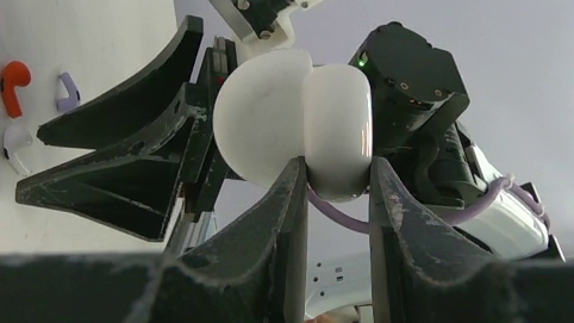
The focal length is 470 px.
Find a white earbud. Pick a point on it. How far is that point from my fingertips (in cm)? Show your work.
Where the fingertips would meet: pixel (338, 164), depth ~ 14.9 cm
White earbud: pixel (17, 137), depth ~ 27.2 cm
Ahead = object depth - fingertip depth = 27.2 - 14.9 = 12.3 cm
Right of the fingertips ~ -19.2 cm
Down from the fingertips ~ 0.1 cm
Total distance = sqrt(ahead**2 + right**2 + down**2) = sqrt(12.3**2 + (-19.2)**2 + 0.1**2) = 22.8 cm
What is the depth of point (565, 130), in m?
0.939
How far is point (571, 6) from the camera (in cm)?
85.6
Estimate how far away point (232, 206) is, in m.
0.894
